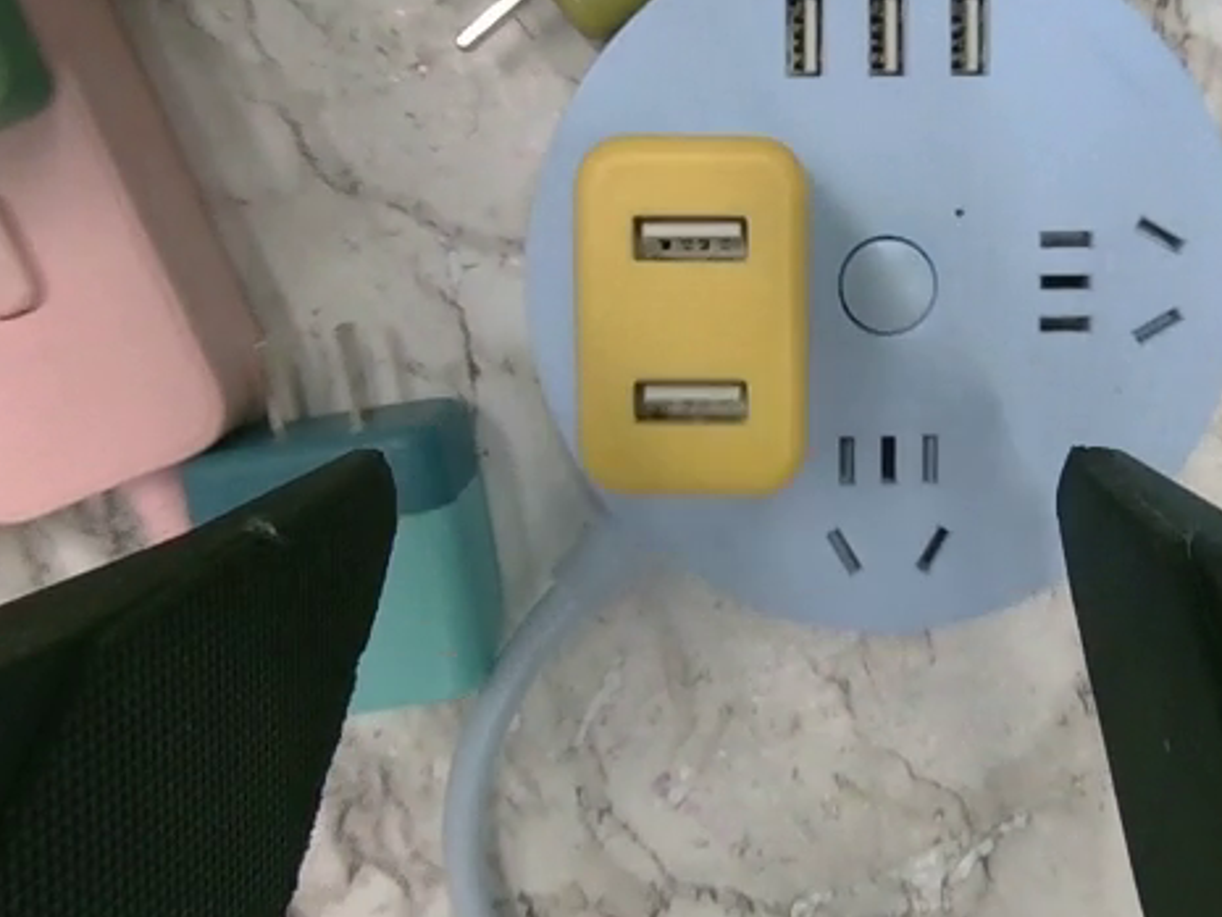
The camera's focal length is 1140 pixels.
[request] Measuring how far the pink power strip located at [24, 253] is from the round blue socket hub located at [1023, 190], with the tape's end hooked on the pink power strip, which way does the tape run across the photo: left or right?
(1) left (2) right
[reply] 2
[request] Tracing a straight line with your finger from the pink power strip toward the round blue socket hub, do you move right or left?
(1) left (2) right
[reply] 2
